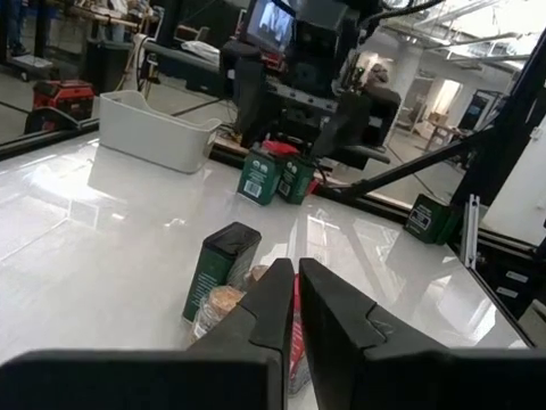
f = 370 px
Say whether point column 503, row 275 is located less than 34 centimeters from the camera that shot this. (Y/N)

N

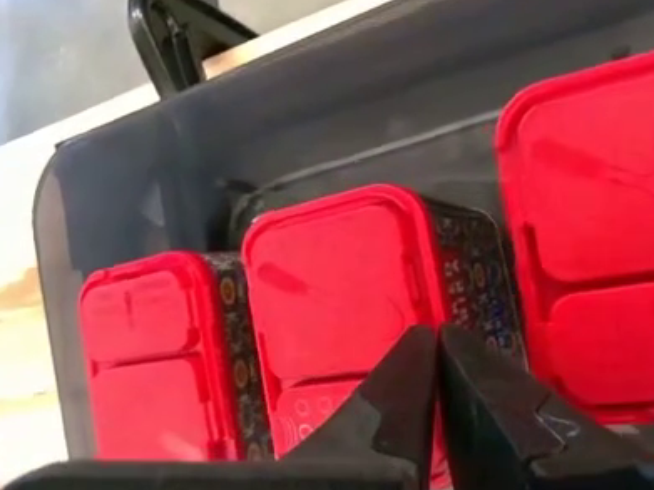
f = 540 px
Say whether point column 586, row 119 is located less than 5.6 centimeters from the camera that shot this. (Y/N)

N

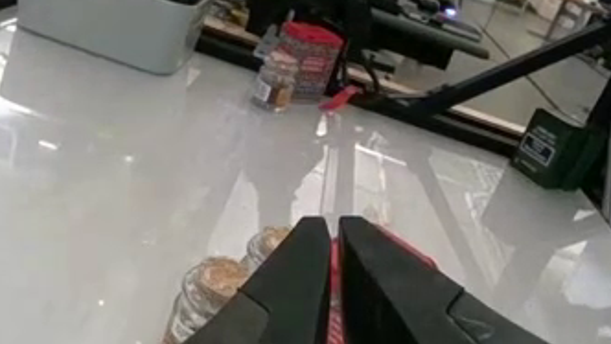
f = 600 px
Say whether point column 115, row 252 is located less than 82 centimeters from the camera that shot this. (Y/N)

Y

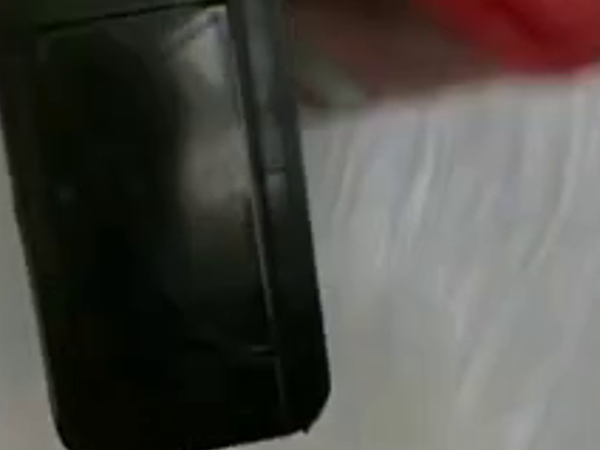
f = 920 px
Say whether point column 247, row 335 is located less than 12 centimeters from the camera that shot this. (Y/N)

Y

